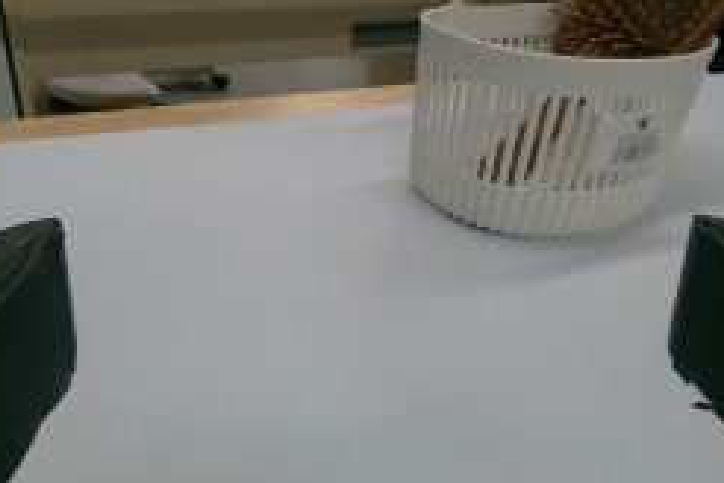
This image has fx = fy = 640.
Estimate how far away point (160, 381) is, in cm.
24.4
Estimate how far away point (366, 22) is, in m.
1.643
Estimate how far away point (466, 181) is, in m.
0.340
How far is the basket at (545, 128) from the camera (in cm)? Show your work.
Actual size ≈ 14.0 cm
Opposite edges: (422, 30), (675, 134)
Apparent size = √((675 - 422)² + (134 - 30)²) = 274 px
Depth = focal length · actual size / apparent size = 640 · 14.0 / 274 = 32.7 cm
